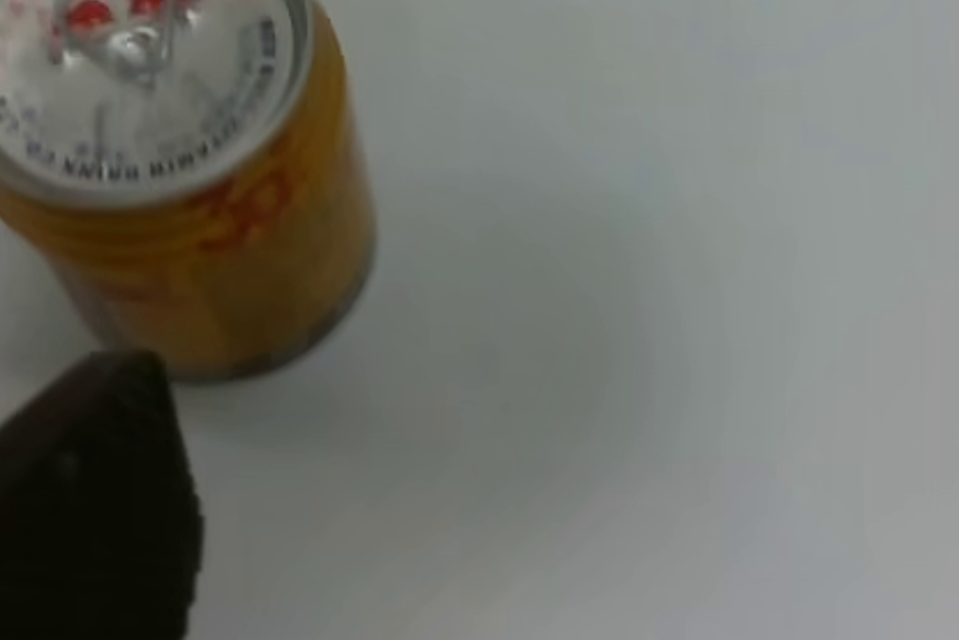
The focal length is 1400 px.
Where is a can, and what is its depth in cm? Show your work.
Location: (142, 65)
Edge pixels: (18, 232), (332, 28)
Size in pixels = √((332 - 18)² + (232 - 28)²) = 374 px
Real size ≈ 5.8 cm
Depth = focal length × real size / size in pixels = 1400 × 5.8 / 374 = 21.7 cm
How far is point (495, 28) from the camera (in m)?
0.332
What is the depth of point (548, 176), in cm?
31.6
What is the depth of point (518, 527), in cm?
28.0
